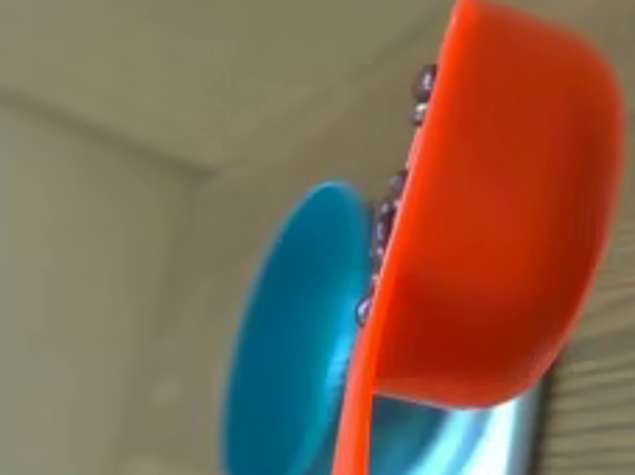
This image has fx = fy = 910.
Distance of the spot at <138, 272> from the lens? [cm] A rough figure will do. 121cm
What's the straight distance from the spot at <172, 127> over to the spot at <40, 124>? [cm] A rough figure will do. 18cm
Is the spot at <608, 381> further back in the scene than the spot at <40, 124>? no
In this picture, how far from the camera is the spot at <200, 236>? [cm] A rough figure will do. 117cm
How far would I have to move to get from the spot at <93, 454> to the spot at <138, 272> in a straight line? [cm] A rough figure will do. 24cm
Distance of the spot at <93, 454> from the lens? [cm] A rough figure will do. 116cm
